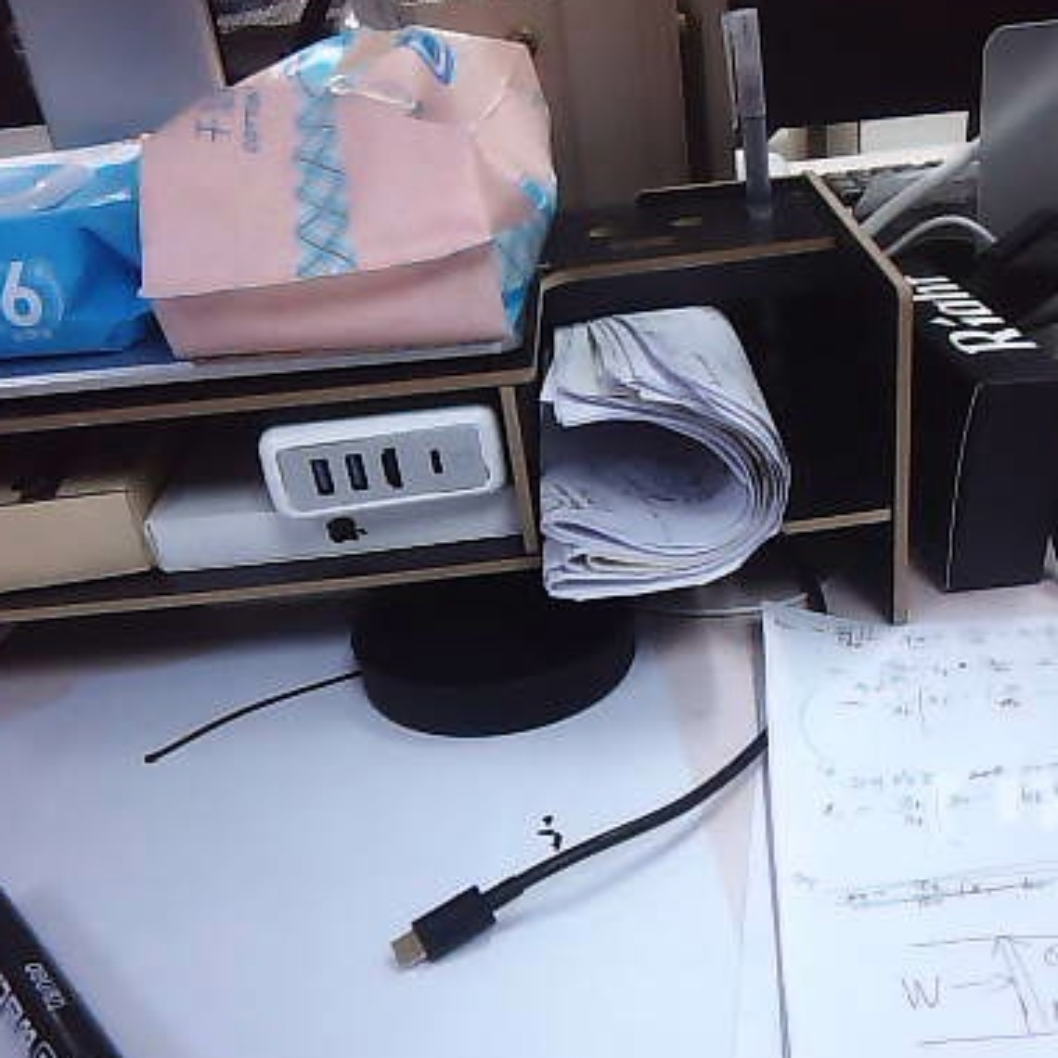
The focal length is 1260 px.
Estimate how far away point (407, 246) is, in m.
0.376
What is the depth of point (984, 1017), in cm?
29.4
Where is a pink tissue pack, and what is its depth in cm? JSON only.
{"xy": [352, 201], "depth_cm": 38.2}
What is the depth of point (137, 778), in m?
0.413
